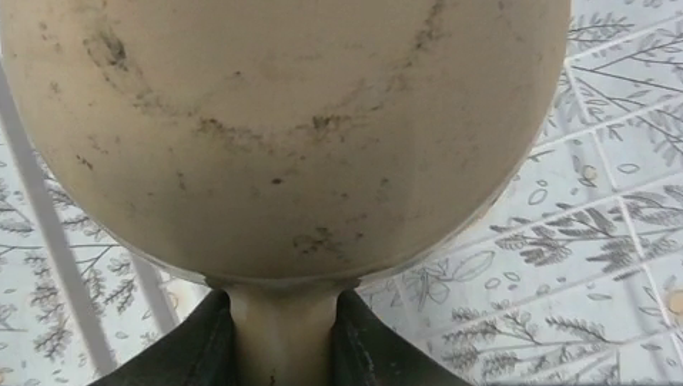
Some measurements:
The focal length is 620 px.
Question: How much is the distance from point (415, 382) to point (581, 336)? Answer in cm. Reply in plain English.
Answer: Going straight from point (415, 382) to point (581, 336) covers 21.8 cm.

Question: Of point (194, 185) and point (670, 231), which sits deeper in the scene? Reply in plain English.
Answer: Depth comparison of point (194, 185) and point (670, 231): the farther is point (670, 231).

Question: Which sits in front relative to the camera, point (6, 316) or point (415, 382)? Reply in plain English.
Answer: Between point (415, 382) and point (6, 316), the nearer to the camera turns out to be point (415, 382).

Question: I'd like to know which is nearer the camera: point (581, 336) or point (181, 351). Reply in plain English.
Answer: Out of point (581, 336) and point (181, 351), closest to the camera is point (181, 351).

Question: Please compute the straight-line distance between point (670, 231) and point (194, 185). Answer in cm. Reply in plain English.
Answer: Between point (670, 231) and point (194, 185), the distance is 24.8 cm.

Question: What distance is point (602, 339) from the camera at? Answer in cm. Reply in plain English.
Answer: Point (602, 339) sits 27.5 cm from the camera.

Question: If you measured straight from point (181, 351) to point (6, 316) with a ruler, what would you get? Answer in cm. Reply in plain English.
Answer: As the crow flies, point (181, 351) to point (6, 316) is 23.3 cm.

